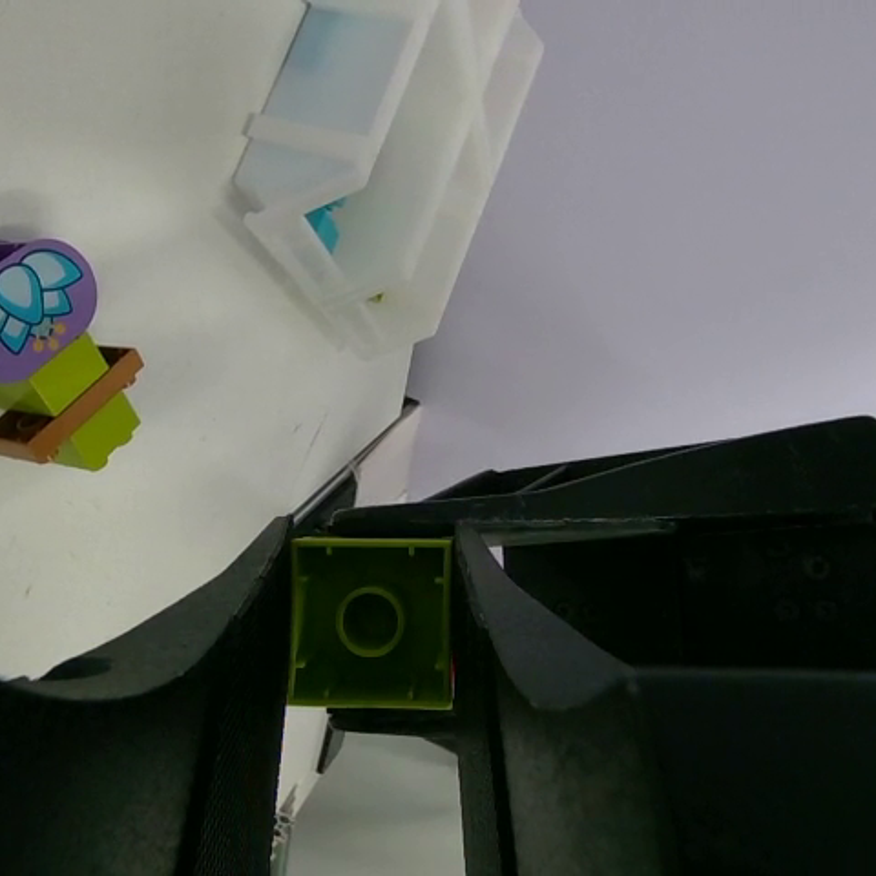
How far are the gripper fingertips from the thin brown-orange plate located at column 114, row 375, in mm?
Roughly 187 millimeters
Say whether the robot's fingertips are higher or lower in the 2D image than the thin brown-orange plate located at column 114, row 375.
Lower
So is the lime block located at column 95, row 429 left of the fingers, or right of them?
Left
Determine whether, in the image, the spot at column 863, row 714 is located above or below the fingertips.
Below
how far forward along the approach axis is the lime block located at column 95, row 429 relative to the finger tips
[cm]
Roughly 10.5 centimeters
